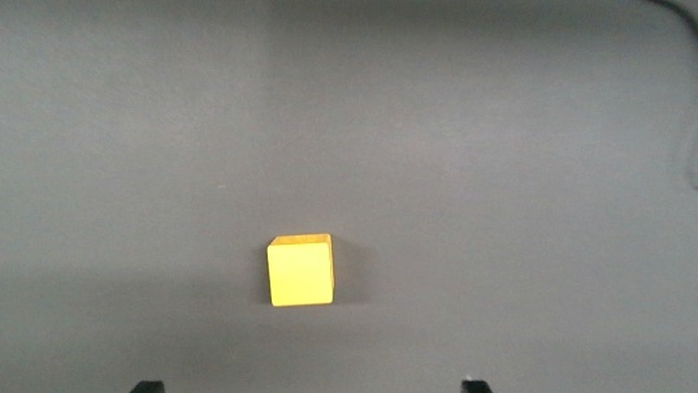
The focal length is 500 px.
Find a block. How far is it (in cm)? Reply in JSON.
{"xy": [302, 280], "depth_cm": 40.6}
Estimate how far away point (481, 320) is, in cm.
45.9
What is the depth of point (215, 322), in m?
0.46
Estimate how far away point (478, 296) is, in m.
0.46
